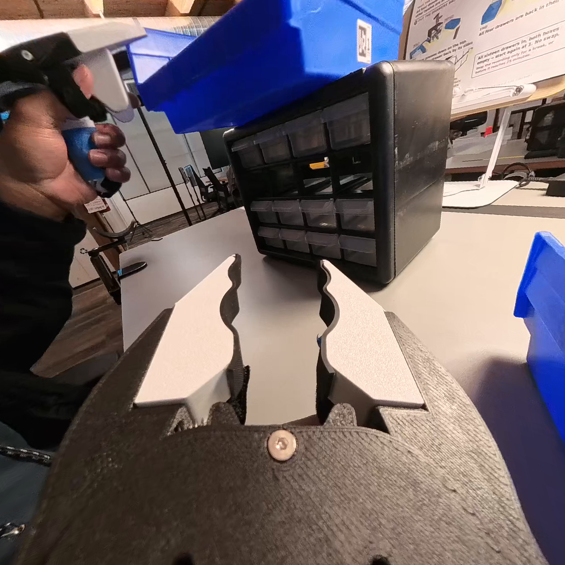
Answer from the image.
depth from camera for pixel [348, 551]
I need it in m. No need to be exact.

Its depth is about 0.04 m.

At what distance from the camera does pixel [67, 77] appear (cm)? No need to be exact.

It's 22 cm away.

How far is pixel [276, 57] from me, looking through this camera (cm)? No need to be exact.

18 cm from the camera.

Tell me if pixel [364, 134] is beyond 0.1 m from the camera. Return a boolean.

true

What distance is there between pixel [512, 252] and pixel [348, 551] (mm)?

Just about 381 mm.

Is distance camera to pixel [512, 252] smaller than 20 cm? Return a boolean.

false

